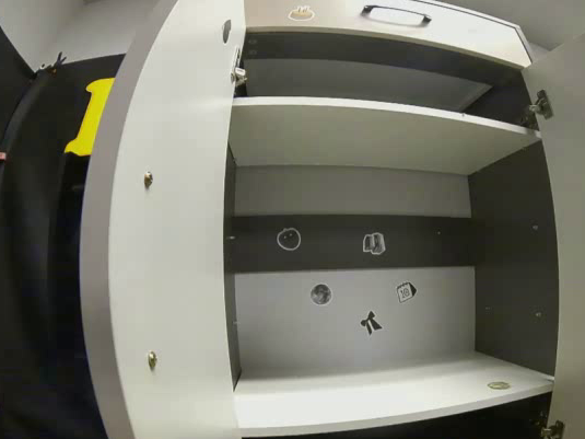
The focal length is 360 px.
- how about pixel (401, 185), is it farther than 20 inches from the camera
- yes
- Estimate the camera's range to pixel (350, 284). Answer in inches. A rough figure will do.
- About 26 inches.
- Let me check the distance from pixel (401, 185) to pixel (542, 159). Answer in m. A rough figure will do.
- Somewhere around 0.31 meters.
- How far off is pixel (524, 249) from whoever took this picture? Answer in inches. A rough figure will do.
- 21 inches or so.
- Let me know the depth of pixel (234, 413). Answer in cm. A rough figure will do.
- Its depth is about 35 centimeters.
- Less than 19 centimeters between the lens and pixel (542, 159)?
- no
